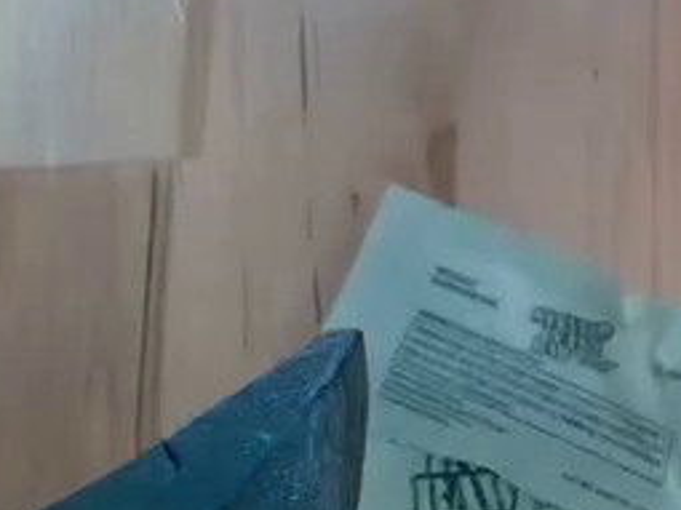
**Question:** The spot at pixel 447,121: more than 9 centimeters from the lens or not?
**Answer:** Yes

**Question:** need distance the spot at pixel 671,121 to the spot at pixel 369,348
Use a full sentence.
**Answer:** A string stretched from the spot at pixel 671,121 to the spot at pixel 369,348 would measure 5.9 centimeters.

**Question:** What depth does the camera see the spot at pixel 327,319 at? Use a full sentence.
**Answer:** The distance from the camera to the spot at pixel 327,319 comes out to 13.8 centimeters.

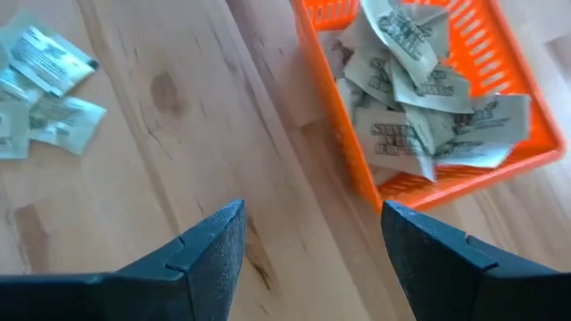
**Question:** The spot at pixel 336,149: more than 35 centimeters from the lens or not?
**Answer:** No

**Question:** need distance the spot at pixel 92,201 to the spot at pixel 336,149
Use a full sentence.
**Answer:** A string stretched from the spot at pixel 92,201 to the spot at pixel 336,149 would measure 16.4 centimeters.

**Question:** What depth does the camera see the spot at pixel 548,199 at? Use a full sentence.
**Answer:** The distance from the camera to the spot at pixel 548,199 comes out to 21.0 centimeters.

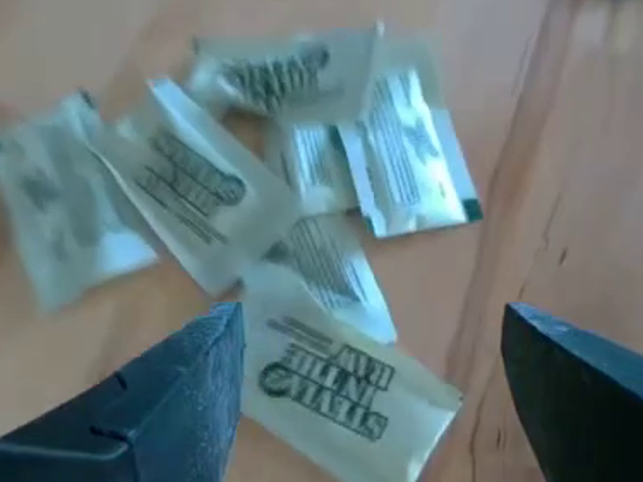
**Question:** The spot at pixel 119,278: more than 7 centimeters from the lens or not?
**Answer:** Yes

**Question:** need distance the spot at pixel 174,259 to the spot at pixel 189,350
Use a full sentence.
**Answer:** A string stretched from the spot at pixel 174,259 to the spot at pixel 189,350 would measure 7.7 centimeters.

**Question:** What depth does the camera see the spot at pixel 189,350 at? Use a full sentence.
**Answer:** The distance from the camera to the spot at pixel 189,350 comes out to 8.4 centimeters.

